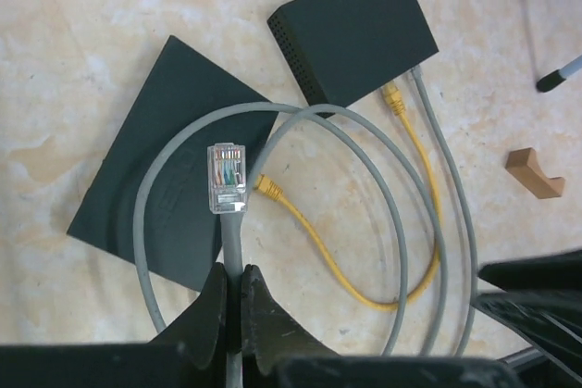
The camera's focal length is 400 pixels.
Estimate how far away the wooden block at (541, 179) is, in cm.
49.8
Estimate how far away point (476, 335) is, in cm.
43.8
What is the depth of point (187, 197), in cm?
28.4
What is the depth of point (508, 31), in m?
0.495
